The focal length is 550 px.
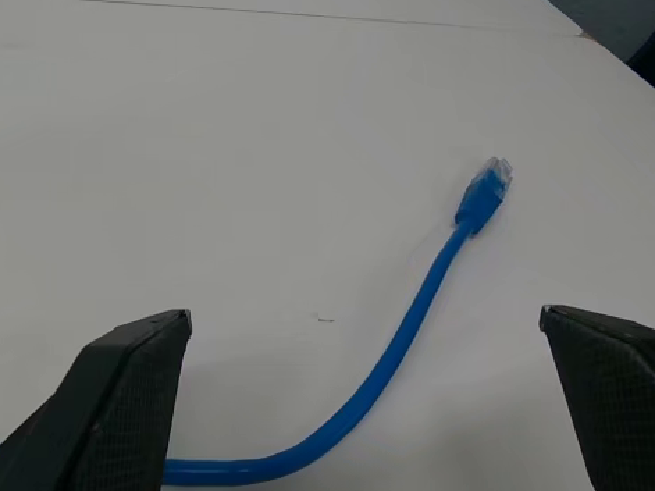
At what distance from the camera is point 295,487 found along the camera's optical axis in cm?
11.5

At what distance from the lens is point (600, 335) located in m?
0.08

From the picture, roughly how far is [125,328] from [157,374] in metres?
0.01

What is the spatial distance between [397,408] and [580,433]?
0.06 m

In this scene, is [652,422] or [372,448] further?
[372,448]

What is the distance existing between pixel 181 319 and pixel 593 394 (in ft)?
0.23

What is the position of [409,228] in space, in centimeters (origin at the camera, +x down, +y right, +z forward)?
(-0.6, 2.8, 19.1)

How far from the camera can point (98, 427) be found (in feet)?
0.20

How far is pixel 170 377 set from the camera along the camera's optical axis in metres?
0.09

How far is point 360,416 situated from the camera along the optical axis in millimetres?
128

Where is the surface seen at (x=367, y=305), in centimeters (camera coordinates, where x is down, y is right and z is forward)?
(1.8, 1.2, 16.1)

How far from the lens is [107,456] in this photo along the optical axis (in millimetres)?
63

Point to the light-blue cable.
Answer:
[402, 347]

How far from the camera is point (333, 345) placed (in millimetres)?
147

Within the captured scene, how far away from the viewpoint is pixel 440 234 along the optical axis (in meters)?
0.19

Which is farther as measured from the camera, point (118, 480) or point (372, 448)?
point (372, 448)

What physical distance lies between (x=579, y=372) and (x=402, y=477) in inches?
2.13
